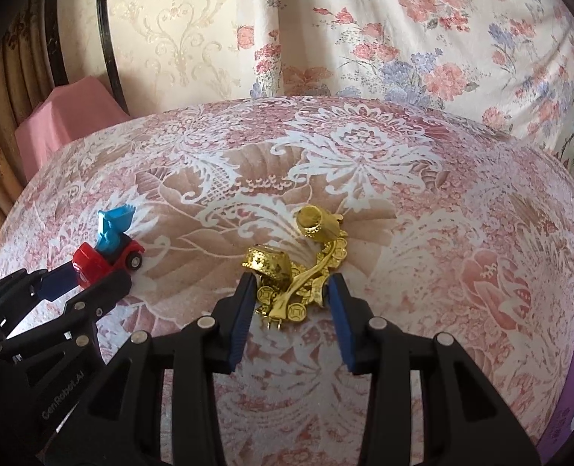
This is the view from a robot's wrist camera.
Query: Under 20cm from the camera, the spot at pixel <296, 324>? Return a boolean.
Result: True
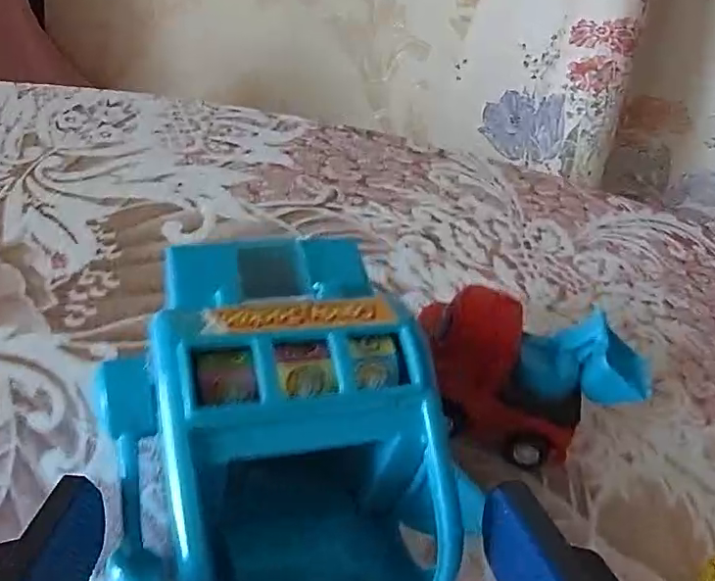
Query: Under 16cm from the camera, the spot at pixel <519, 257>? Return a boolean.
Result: False
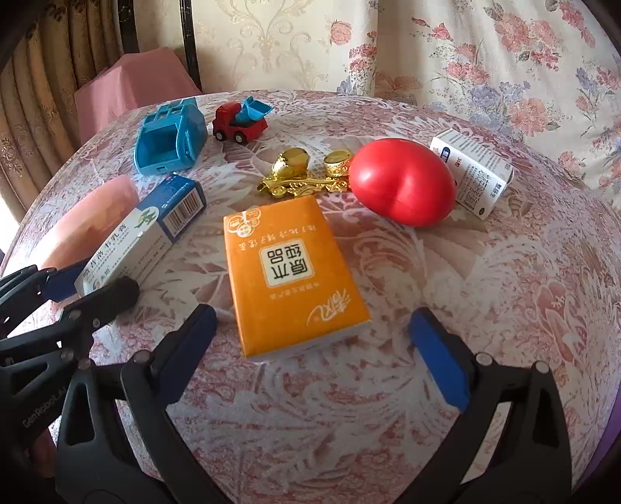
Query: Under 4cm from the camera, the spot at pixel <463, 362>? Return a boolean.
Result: False
